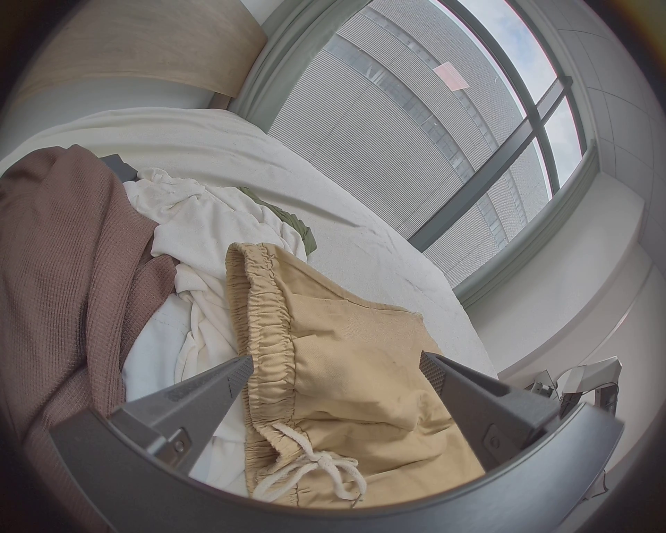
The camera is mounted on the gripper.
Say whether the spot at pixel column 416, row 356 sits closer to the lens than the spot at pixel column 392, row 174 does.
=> yes
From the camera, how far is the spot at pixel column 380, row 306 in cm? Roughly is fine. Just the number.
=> 35
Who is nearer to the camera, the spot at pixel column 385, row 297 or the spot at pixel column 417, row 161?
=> spot at pixel column 385, row 297
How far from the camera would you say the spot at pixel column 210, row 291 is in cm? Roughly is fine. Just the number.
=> 12
